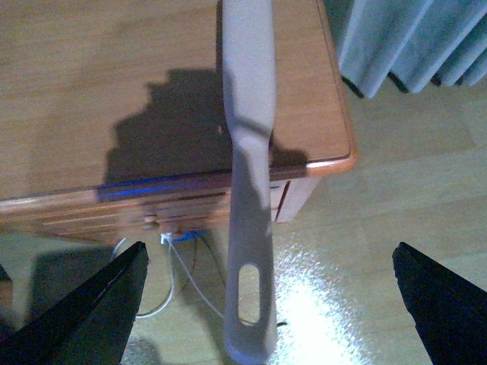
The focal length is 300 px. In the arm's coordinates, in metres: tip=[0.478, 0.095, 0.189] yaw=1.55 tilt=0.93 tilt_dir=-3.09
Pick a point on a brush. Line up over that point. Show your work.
Brush: at (247, 220)
Spot straight below the gripper: (268, 276)
Error right in the image ≈ -0.011 m
Error up in the image ≈ 0.031 m
Image right, in the arm's axes = (cos(yaw), sin(yaw)) = (cos(1.55), sin(1.55)) = (0.021, 1.000)
Image up, in the arm's axes = (-sin(yaw), cos(yaw)) = (-1.000, 0.021)
Move = error right × image right + error up × image up = -0.011 × (0.021, 1.000) + 0.031 × (-1.000, 0.021) = (-0.031, -0.010) m
Target = tip + move = (0.478, 0.095) + (-0.031, -0.010) = (0.447, 0.085) m
Distance to move = √((-0.031)² + (-0.010)²) = 0.033 m
Lined up before the move (within 0.02 m)? 0.033 ≥ 0.02, so no
